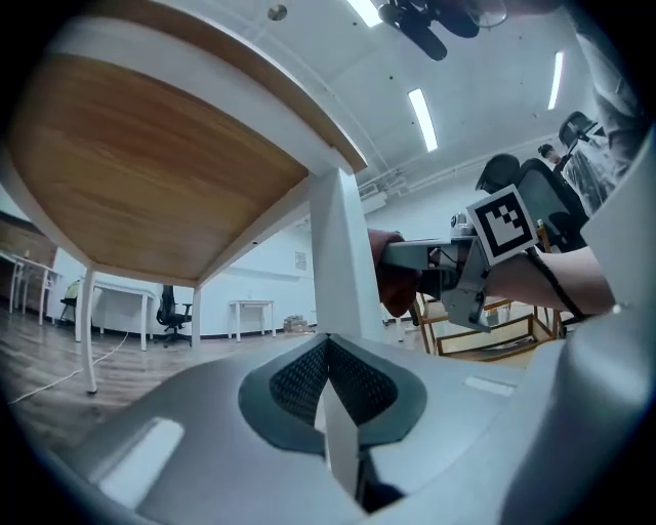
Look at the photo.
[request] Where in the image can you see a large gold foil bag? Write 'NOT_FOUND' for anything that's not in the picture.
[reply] NOT_FOUND
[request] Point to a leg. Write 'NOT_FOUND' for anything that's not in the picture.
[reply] (344,267)
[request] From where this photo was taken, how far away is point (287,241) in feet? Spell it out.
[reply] Fourteen feet.
